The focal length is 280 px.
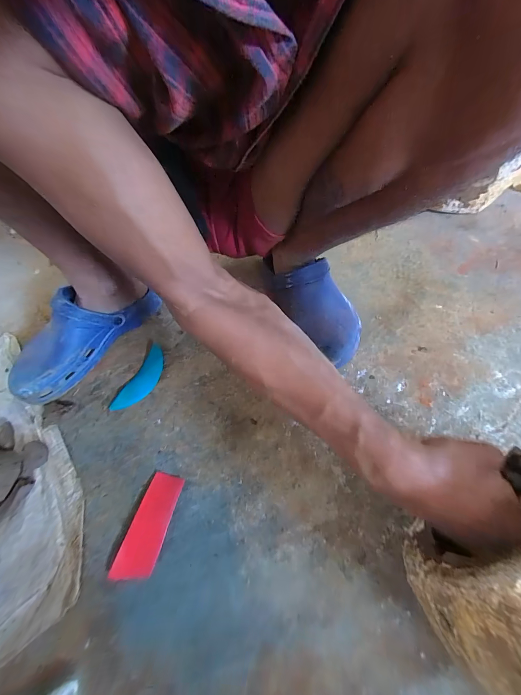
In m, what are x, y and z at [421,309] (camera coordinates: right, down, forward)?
(0.283, -0.067, 0.490)

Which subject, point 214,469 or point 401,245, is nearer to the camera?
point 214,469

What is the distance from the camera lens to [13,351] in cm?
50.0

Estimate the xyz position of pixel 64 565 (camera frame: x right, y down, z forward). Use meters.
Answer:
(-0.222, 0.247, 0.317)

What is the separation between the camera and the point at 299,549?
12.33 inches

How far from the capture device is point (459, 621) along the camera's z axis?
0.185 meters

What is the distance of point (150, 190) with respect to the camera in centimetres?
19.1

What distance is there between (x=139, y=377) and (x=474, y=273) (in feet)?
2.079

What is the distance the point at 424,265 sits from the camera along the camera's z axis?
0.554m

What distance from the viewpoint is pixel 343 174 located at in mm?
220

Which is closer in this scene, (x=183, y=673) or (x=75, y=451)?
(x=183, y=673)

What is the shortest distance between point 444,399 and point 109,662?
19.08 inches

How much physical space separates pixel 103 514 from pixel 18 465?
0.447 feet

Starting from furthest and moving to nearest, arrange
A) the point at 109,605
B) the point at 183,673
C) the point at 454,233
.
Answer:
the point at 454,233 > the point at 109,605 > the point at 183,673

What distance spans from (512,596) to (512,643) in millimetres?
26

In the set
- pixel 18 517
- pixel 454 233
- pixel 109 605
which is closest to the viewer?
pixel 109 605

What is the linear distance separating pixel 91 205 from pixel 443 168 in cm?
22.3

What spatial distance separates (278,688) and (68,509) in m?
0.294

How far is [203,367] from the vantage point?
0.455m

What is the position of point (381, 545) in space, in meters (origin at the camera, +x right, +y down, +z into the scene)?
(0.134, 0.218, 0.308)

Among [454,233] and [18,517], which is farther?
[454,233]

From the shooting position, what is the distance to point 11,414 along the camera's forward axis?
41.9 centimetres

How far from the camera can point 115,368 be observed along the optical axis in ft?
1.532
